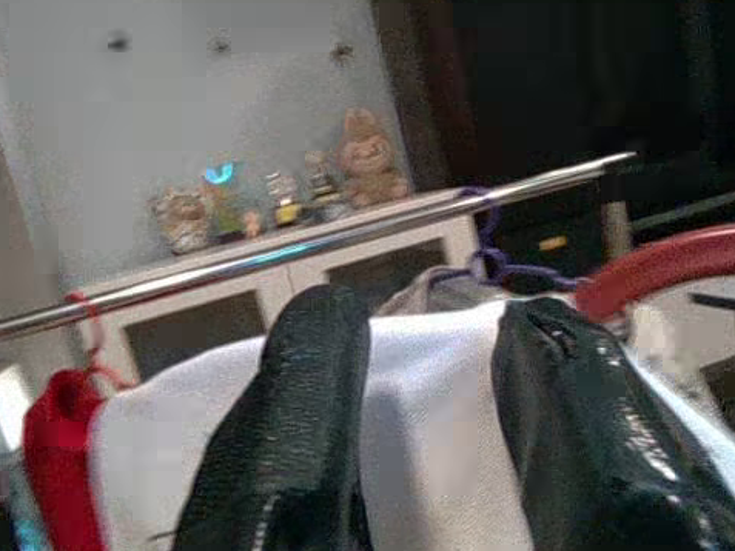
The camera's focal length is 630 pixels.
Comparing how far the cloth at (426, 413) and the surface at (279, 431) are from the camera, the farther is the cloth at (426, 413).
The vector from the cloth at (426, 413) to the surface at (279, 431) has a length of 4.6 centimeters.
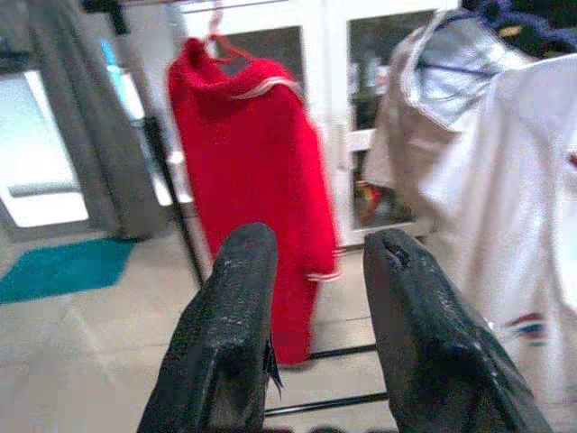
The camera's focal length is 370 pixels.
Comparing how far the surface at (398, 117) and the surface at (258, 24) are from the camera, the farther is the surface at (258, 24).
The vector from the surface at (50, 82) to the surface at (150, 129) has a length of 80.5 centimeters.
